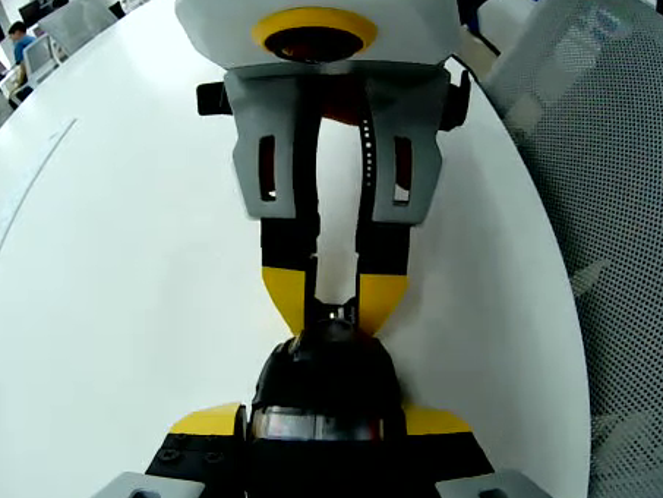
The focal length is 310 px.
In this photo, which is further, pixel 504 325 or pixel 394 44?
pixel 504 325

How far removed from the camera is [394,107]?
0.102 metres

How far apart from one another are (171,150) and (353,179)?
0.181m

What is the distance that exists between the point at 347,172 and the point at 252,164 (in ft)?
0.368

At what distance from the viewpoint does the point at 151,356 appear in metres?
0.164

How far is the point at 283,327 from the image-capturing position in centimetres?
17.0

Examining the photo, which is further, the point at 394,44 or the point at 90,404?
the point at 90,404

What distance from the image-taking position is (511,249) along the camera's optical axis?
0.182 m

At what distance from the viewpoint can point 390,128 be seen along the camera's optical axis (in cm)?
10.5

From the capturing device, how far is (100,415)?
0.468 feet

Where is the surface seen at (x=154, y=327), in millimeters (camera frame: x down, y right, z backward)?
(50, -115, -174)

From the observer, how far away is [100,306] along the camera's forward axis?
7.23 inches

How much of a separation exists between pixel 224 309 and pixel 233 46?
0.147m

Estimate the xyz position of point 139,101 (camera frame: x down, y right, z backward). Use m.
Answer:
(-0.205, -0.267, -0.338)

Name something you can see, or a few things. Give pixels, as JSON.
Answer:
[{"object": "grey mesh chair", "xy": [644, 296]}]

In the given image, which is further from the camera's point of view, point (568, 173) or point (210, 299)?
point (568, 173)

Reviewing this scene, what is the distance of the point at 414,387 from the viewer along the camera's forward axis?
14.7 cm

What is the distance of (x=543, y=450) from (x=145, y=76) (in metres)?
0.642
